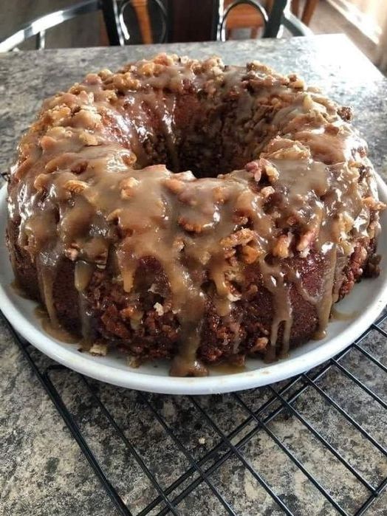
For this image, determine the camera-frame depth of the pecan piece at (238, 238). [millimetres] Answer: Estimated at 493 mm.
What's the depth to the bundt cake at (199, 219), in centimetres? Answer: About 49.5 cm.
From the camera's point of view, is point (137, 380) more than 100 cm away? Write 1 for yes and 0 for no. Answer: 0
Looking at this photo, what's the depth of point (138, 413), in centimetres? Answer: It's roughly 53.3 cm from the lens.
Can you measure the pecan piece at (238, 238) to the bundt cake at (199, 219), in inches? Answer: Best guess: 1.0 in.
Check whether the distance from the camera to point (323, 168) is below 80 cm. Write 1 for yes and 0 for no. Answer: 1
